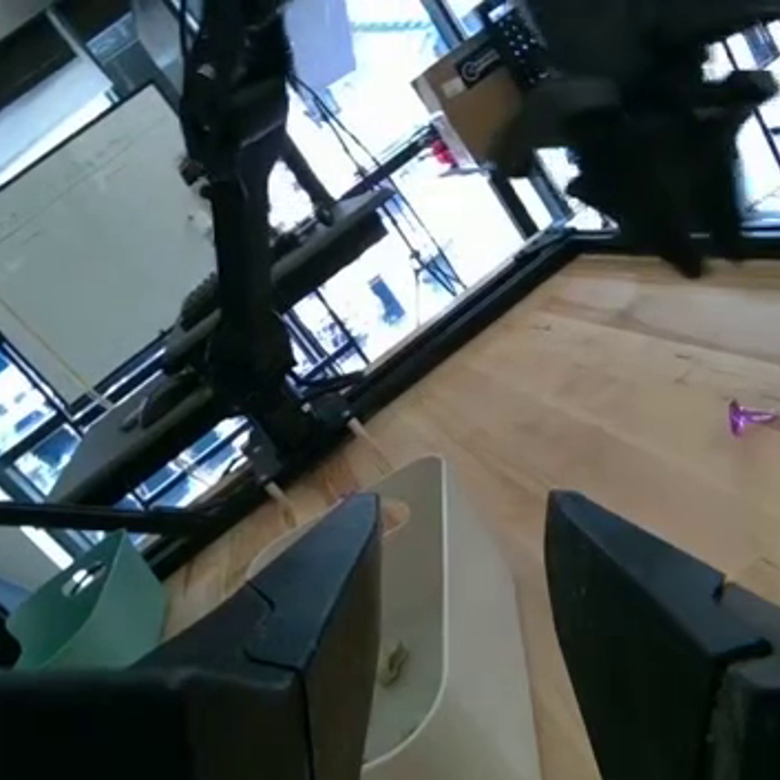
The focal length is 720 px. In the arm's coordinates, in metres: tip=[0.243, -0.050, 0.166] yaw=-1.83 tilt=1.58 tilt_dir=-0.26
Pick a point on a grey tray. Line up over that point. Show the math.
Grey tray: pixel (425, 597)
Spot straight below the gripper: below the picture
Offset right in the picture ≈ -0.111 m
Offset up in the picture ≈ 0.259 m
Picture right, in the arm's axes = (cos(yaw), sin(yaw)) = (cos(-1.83), sin(-1.83)) = (-0.256, -0.967)
Picture up, in the arm's axes = (-sin(yaw), cos(yaw)) = (0.967, -0.256)
Move = offset right × picture right + offset up × picture up = -0.111 × (-0.256, -0.967) + 0.259 × (0.967, -0.256) = (0.279, 0.041) m
New position = tip + move = (0.243, -0.050) + (0.279, 0.041) = (0.522, -0.009) m
Length of the move = √(0.279² + 0.041²) = 0.282 m
Already lined up (within 0.02 m)? 0.282 ≥ 0.02, so no
